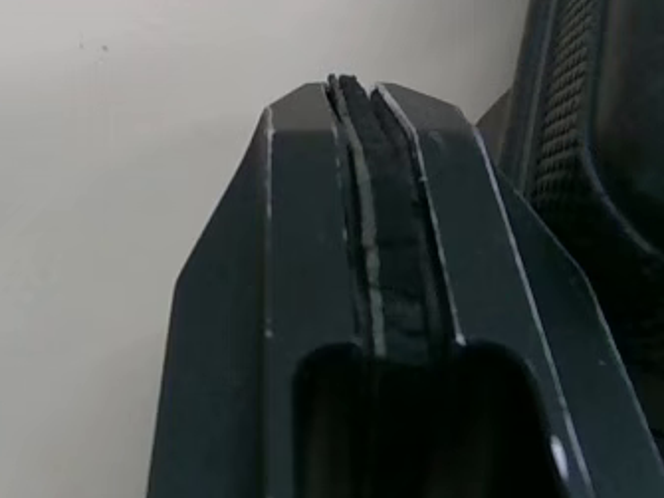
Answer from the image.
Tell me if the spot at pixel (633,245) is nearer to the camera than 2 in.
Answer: No.
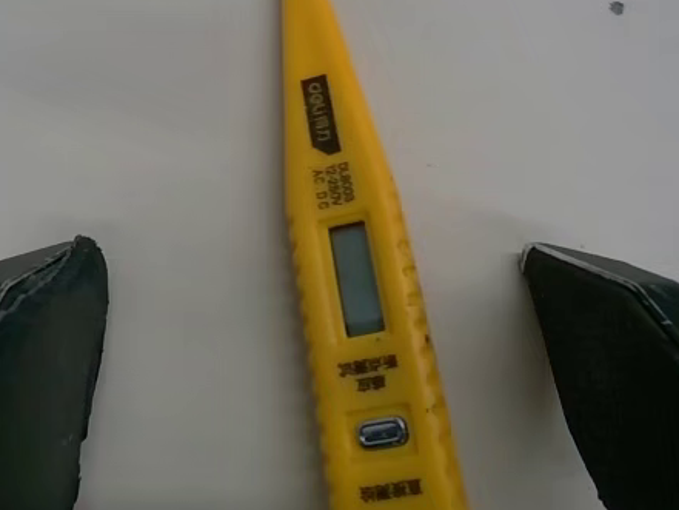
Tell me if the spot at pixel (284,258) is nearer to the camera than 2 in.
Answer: No.
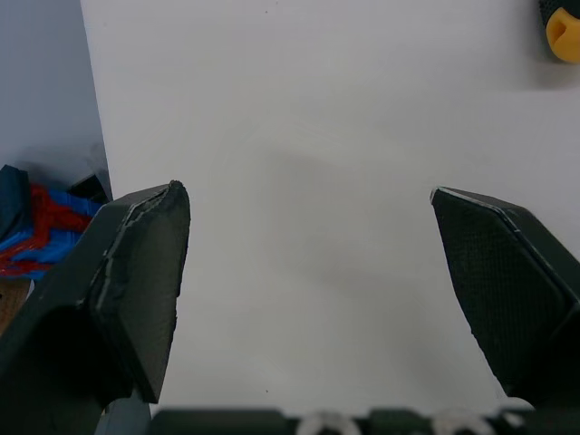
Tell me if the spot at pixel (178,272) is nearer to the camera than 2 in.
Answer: No.
